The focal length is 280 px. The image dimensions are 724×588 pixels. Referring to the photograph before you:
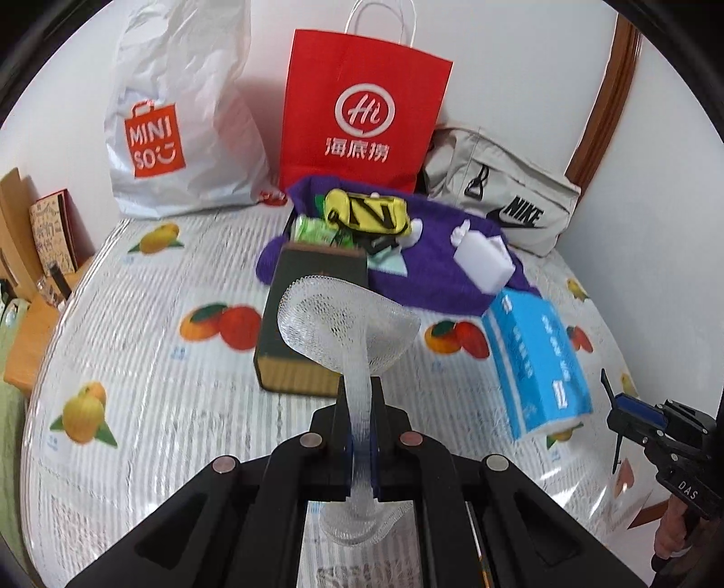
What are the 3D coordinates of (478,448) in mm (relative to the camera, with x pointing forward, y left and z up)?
(215, -109, -122)

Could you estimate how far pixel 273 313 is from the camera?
0.19m

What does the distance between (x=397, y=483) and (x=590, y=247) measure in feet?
2.68

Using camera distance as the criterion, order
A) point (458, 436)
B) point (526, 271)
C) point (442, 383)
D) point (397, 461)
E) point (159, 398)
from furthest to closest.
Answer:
point (526, 271)
point (442, 383)
point (458, 436)
point (159, 398)
point (397, 461)

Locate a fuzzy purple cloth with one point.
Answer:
(434,280)

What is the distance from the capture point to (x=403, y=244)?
361mm

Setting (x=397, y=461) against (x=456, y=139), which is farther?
(x=456, y=139)

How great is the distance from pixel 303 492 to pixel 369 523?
49 mm

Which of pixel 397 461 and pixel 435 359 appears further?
pixel 435 359

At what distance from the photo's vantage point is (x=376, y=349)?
4.58 inches

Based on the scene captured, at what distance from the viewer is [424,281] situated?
11.29 inches

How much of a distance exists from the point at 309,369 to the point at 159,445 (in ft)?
0.47

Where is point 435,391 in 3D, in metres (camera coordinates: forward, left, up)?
(0.248, -0.073, -0.073)

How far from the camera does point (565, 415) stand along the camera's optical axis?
0.19 meters

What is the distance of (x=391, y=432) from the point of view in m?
0.08

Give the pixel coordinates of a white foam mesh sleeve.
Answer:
[346,323]

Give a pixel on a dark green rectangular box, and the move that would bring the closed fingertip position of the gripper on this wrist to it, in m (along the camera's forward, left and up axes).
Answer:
(321,264), offset (0.098, 0.030, 0.076)

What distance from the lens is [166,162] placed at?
0.24 meters

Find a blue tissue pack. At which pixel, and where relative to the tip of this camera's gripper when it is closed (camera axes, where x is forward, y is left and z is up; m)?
(538, 361), offset (0.091, -0.171, -0.010)

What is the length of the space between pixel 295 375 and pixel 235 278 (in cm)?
15.3

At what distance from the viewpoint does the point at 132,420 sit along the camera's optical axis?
162mm

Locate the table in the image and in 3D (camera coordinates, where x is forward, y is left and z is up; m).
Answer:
[150, 361], at (0.200, 0.190, -0.043)
